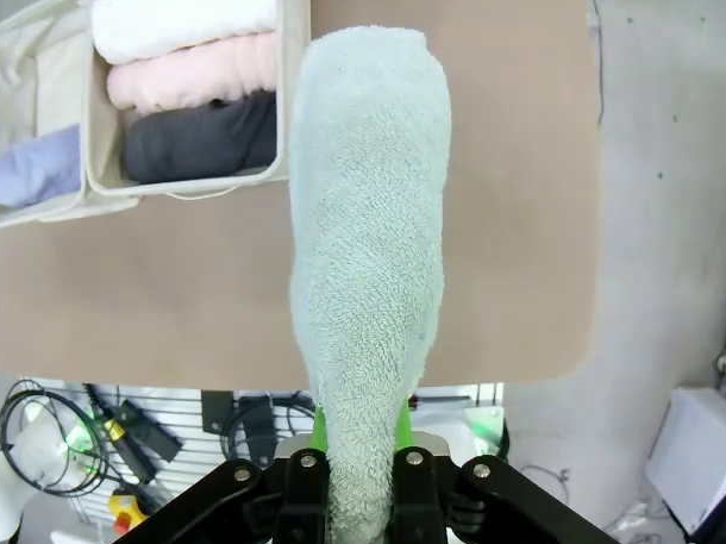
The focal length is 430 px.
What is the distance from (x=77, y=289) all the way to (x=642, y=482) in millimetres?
2342

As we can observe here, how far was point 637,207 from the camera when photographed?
1.359 metres

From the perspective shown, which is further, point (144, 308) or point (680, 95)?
point (680, 95)

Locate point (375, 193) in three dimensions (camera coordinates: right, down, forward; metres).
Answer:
(0.004, -0.024, 0.129)

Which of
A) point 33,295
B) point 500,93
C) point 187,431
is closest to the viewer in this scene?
point 500,93

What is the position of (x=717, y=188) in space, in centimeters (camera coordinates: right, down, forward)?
(144.6, -35.5, 132.0)

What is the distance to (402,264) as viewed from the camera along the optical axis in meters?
0.126

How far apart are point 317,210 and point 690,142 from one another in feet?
5.907

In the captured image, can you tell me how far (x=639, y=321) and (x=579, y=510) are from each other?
97.2 centimetres

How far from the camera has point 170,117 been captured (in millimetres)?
414

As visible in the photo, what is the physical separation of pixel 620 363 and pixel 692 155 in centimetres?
88.8

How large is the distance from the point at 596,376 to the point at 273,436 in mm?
1344

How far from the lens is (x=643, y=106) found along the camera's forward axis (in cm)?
127.5

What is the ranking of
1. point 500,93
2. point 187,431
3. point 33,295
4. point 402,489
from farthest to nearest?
point 187,431 > point 33,295 > point 500,93 > point 402,489

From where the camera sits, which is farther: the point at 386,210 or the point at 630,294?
the point at 630,294

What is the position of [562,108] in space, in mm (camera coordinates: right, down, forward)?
(244, -202, 468)

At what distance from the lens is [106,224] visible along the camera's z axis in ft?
1.710

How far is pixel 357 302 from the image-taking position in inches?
4.78

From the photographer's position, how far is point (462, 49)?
45.7cm

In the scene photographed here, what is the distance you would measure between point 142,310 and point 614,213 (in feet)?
4.882

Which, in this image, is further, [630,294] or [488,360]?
[630,294]

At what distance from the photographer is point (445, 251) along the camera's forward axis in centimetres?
51.4

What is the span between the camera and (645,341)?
1.471 meters
